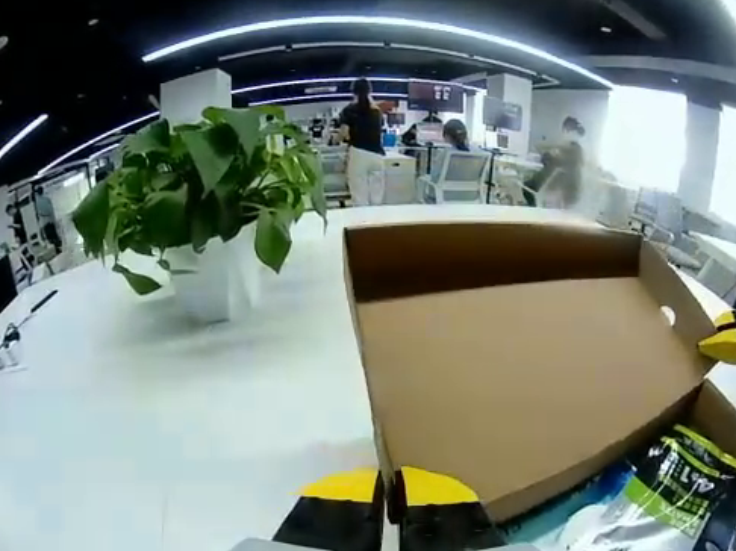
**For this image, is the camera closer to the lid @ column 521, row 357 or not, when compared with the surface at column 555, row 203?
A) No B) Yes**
B

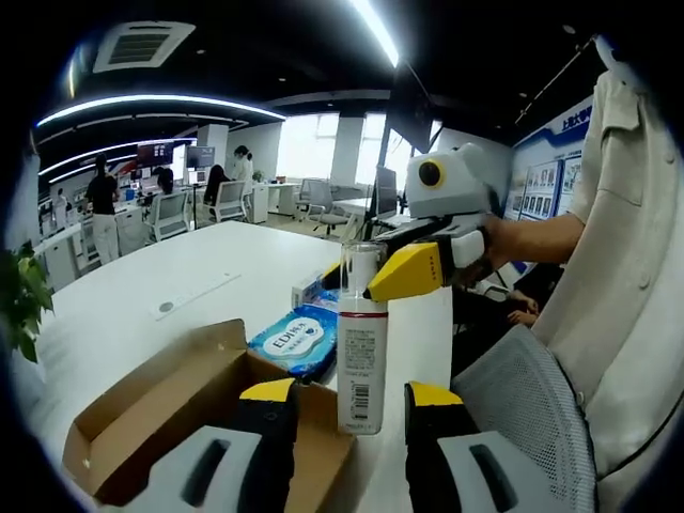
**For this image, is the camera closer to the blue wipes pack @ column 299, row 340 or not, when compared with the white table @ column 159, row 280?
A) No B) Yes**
B

